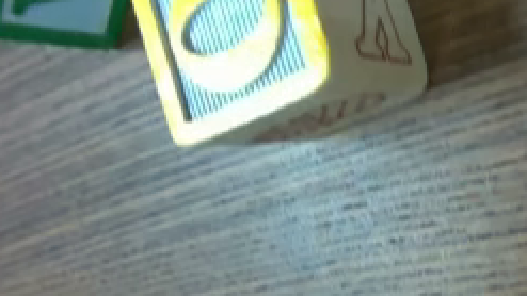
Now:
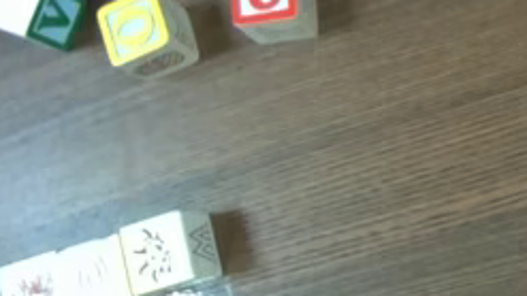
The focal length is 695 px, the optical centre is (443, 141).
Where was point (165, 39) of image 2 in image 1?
[319, 60]
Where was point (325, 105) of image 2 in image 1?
out of view
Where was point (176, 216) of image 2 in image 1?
out of view
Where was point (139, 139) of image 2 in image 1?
[282, 290]
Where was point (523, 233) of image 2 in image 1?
out of view
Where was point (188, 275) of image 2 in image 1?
out of view
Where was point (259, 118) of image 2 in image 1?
out of view
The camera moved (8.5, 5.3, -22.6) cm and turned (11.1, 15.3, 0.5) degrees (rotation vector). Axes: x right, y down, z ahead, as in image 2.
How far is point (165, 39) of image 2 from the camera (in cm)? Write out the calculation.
Match in image 1: (319, 60)
Lens distortion: small
Corrected for the turn = (319, 60) rotated by (-11.1, -15.3, -0.5) degrees = (113, 197)
Parallax in y = 197 − 39 = 158 px
Pixels from centre = 197 − 141 = 56 px
Depth = (focal length × move down − pixels from centre × move ahead) / parallax = (695 × 5.3 − 56 × (-22.6)) / 158 = (3683.5 − (-1265.6)) / 158 = 4949.1 / 158 = 31.3 cm
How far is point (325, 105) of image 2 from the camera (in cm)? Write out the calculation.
Match in image 1: out of view, so can't triangulate
Depth ≈ 32.6 cm
